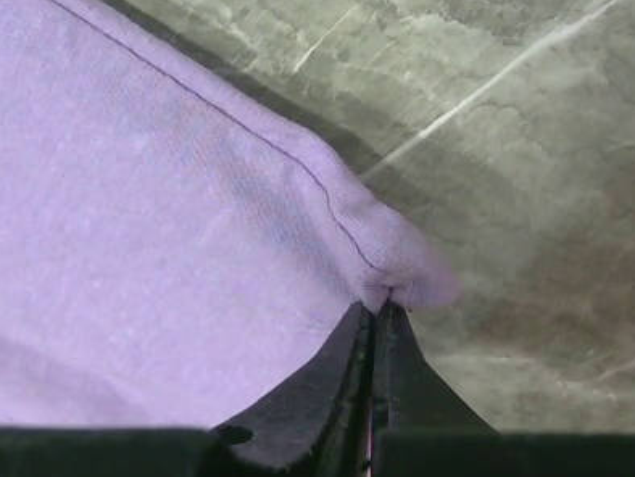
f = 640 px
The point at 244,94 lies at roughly 5.9 inches from the camera.
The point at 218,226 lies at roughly 6.4 inches from the camera.
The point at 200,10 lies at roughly 5.7 inches from the camera.
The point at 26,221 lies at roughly 6.7 inches from the camera.
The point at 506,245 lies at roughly 6.5 inches from the camera.
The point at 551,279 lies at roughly 6.7 inches from the camera.
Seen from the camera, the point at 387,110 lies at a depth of 6.0 inches.
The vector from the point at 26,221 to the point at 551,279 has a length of 5.5 inches.
